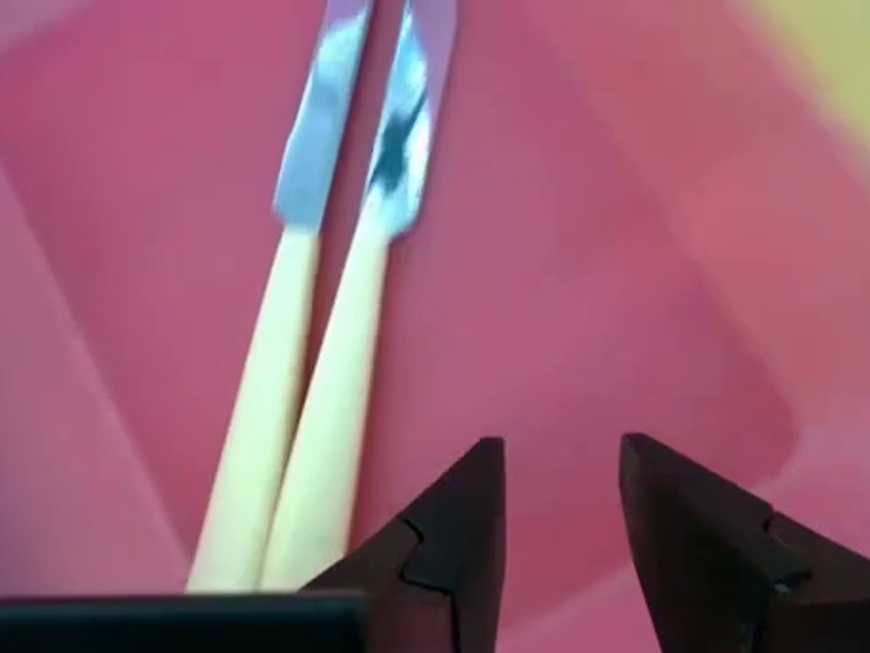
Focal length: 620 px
The TCP, moving up or down in the tool frame to center on the flat red tray seen at [610, 267], needs to go 0.7 inches up.
Depth-wise, along the approach, the flat red tray seen at [610, 267] lies in front of the fingers by 3.0 inches.
In this image, the flat red tray seen at [610, 267] sits on the gripper's right.
